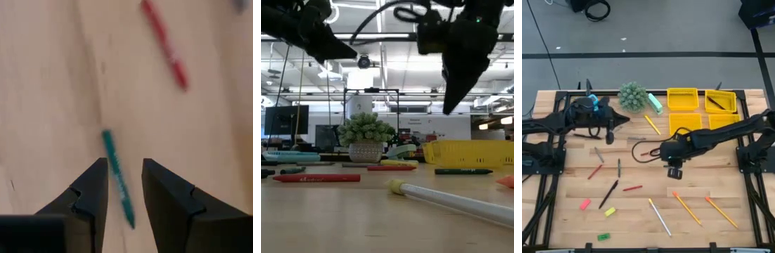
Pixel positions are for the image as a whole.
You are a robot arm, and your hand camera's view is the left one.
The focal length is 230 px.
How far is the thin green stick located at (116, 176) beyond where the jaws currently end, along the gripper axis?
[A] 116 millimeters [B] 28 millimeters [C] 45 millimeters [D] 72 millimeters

[D] 72 millimeters

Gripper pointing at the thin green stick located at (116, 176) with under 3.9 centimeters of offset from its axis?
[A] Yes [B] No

[B] No

